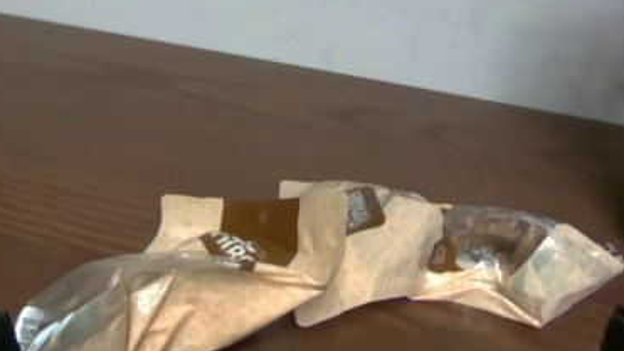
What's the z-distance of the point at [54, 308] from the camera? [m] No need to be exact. approx. 0.21 metres
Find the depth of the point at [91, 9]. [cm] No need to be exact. approx. 61 centimetres
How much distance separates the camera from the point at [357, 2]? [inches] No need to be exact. approx. 23 inches
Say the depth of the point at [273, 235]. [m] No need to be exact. approx. 0.30 metres
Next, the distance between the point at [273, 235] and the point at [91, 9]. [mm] approx. 453 millimetres
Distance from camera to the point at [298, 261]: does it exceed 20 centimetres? yes
